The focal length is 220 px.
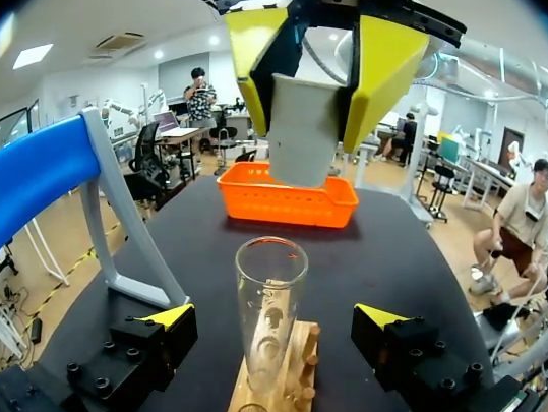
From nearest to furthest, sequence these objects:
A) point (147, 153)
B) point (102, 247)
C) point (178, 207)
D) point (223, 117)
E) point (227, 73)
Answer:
point (102, 247) < point (178, 207) < point (147, 153) < point (223, 117) < point (227, 73)

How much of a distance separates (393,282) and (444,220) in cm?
256.4

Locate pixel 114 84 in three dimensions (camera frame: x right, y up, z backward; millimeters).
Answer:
(-3637, 2951, -3382)

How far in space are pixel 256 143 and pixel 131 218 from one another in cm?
365.2

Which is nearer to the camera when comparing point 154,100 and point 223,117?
point 154,100

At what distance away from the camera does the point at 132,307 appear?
0.243m

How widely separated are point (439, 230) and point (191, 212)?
97.57 inches

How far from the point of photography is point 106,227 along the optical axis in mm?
1777

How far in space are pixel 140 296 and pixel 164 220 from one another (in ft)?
0.776

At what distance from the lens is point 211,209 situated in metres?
0.509

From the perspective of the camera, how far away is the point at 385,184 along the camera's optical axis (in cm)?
298.8

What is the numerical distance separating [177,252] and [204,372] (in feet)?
0.758

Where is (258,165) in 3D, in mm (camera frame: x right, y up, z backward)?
(-39, 104, -546)

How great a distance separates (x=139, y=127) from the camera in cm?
216.5

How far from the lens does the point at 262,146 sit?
3.513 m

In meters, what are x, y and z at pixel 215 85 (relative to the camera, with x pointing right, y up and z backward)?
(-1.456, 3.064, -4.706)

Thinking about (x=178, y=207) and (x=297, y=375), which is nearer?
(x=297, y=375)

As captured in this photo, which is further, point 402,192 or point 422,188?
point 422,188

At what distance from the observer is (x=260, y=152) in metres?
3.550

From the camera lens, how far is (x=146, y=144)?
1345 mm

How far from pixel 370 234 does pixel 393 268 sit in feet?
0.352

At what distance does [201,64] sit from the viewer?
14.682ft

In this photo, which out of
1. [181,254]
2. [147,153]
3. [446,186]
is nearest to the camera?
[181,254]
